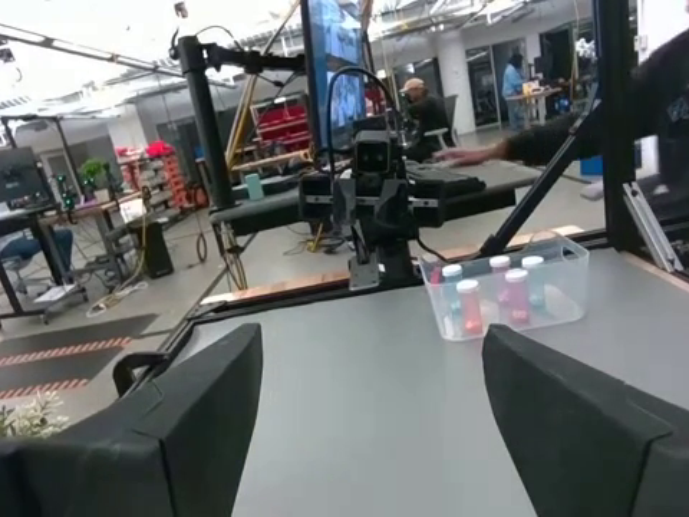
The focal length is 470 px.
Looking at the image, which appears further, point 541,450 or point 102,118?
point 102,118

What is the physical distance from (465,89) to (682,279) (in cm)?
362.9

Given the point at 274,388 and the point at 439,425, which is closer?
the point at 439,425

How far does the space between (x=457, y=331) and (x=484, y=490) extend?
0.679ft

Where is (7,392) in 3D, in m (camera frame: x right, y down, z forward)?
(-1.603, 0.638, 2.137)

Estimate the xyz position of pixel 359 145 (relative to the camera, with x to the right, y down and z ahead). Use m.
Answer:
(0.018, -0.138, 0.571)

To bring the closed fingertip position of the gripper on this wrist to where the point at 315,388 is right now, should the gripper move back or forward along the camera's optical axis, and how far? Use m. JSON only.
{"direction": "forward", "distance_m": 0.369}

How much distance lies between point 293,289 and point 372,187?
0.718 feet

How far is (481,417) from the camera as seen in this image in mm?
397

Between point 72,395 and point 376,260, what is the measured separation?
185.7 centimetres

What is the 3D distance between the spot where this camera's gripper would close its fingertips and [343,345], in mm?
443

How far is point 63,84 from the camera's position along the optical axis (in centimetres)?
390.0

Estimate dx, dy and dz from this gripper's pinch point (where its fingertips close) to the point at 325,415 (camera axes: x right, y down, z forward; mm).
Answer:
(-26, 129, 328)

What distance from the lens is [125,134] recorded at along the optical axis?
13.486 ft

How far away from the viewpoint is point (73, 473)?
4.0cm

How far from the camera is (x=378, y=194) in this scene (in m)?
0.593

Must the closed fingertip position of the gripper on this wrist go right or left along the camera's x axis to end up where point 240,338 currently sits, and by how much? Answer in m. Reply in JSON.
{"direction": "left", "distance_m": 0.028}

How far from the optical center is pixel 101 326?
8.657ft

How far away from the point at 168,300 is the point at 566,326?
2.672 m

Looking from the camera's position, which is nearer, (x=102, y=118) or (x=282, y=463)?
(x=282, y=463)

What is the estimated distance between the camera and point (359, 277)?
705 mm

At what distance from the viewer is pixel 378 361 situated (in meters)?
0.503

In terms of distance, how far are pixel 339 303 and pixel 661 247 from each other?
1.362 feet

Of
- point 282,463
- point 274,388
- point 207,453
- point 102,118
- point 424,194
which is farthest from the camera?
point 102,118

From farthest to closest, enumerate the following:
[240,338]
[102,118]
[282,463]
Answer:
[102,118] > [282,463] > [240,338]

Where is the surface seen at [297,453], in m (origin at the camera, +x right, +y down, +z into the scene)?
(-0.041, 0.168, 0.399)

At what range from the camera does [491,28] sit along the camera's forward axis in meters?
3.679
